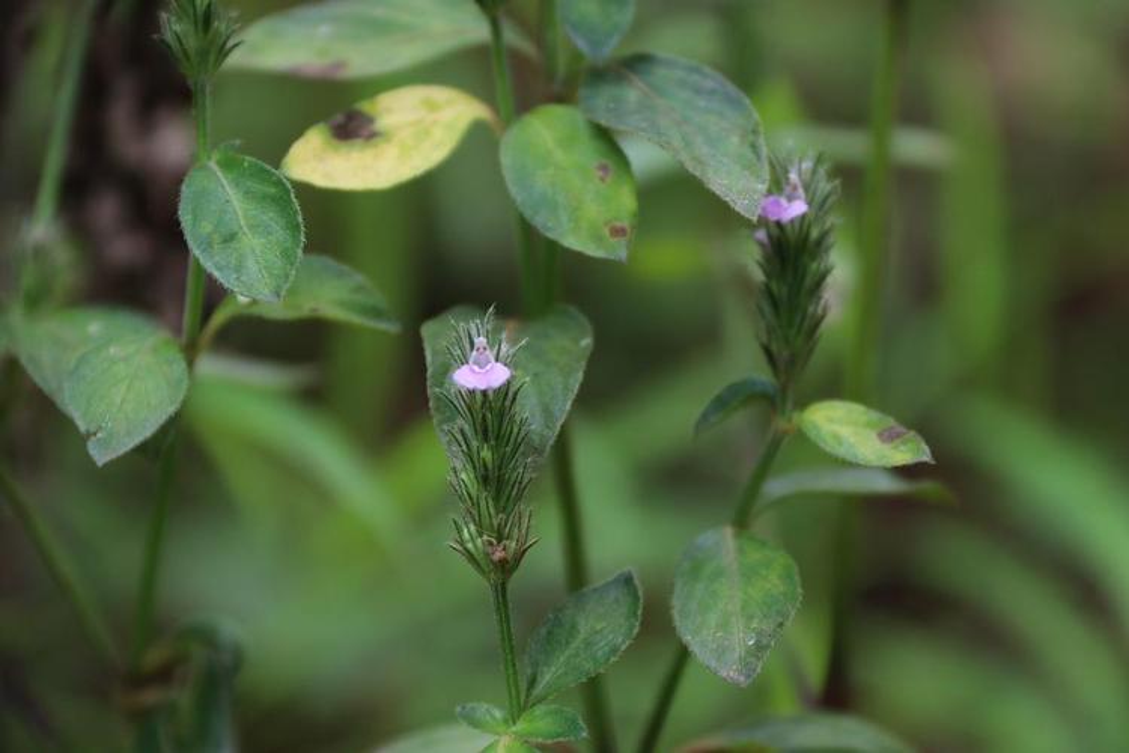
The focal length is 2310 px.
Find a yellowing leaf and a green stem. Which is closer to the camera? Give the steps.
Yellowing leaf: pixel (386, 139), depth ≈ 24.5 cm
Green stem: pixel (508, 646), depth ≈ 22.3 cm
Compare the depths: 22.3 < 24.5
Closer to the camera: green stem
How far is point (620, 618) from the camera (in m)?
0.23
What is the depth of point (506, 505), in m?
0.22
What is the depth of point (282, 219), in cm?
22.9
